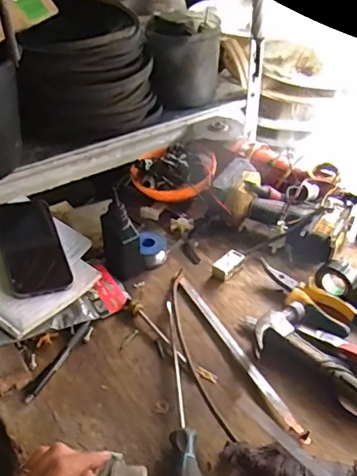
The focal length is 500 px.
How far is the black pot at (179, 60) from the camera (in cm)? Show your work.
Endpoints: (182, 10), (182, 110)
True size ~ 19.2 cm
Size in pixels = 110 - 10 = 100 px
Depth = focal length * true size / size in pixels = 500 * 19.2 / 100 = 96.0 cm
